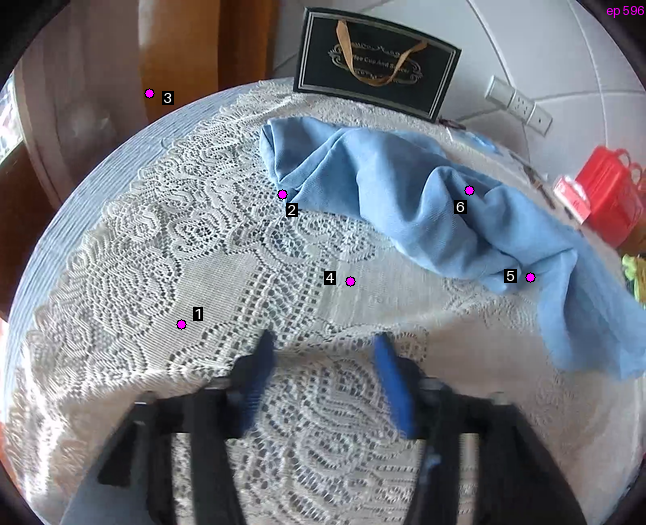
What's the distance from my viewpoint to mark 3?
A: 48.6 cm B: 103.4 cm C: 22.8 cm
A
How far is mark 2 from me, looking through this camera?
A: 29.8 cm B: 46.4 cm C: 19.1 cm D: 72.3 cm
C
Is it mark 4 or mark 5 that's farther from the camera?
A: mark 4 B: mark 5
B
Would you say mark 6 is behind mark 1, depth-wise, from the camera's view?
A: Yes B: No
A
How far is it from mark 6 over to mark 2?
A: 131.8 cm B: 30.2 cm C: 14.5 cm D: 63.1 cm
C
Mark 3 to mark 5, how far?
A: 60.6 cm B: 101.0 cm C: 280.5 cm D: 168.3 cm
B
